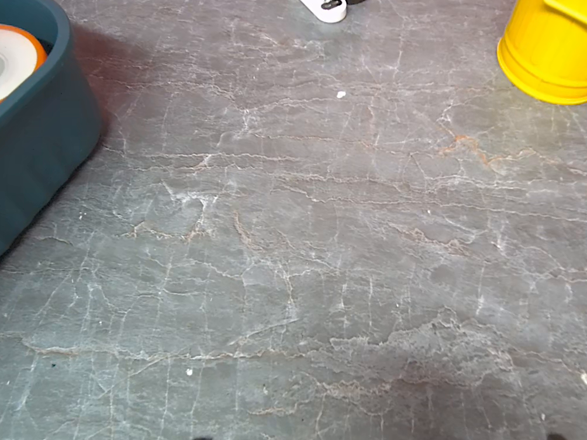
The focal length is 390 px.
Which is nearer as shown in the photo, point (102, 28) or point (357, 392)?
point (357, 392)

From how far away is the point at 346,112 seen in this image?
28.9 cm

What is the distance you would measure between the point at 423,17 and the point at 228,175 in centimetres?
22.2

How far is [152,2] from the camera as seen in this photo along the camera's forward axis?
1.201ft

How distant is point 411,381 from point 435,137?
0.526 feet

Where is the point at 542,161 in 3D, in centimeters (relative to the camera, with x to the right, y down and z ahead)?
(17.6, -3.9, 25.2)

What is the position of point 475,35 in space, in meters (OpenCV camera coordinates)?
(0.159, -0.149, 0.324)

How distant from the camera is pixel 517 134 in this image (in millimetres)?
266

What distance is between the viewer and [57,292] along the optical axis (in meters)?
0.23

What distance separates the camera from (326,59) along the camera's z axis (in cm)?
31.9

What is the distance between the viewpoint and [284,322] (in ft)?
0.70

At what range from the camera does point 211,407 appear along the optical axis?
0.643 feet

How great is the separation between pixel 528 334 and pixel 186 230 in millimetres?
203

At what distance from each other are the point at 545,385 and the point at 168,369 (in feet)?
0.63

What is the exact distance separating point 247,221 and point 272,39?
16.2cm

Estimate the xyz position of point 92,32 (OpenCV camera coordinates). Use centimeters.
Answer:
(-14.9, -13.4, 34.8)

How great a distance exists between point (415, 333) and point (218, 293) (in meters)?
0.11

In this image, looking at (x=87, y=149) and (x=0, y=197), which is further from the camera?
(x=87, y=149)

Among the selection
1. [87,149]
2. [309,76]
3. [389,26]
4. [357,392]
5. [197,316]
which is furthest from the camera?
[389,26]

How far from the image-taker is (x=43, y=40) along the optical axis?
0.27m

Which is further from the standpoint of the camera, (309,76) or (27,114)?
(309,76)

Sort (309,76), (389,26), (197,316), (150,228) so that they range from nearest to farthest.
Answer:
(197,316), (150,228), (309,76), (389,26)

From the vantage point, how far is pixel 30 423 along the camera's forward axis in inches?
7.95
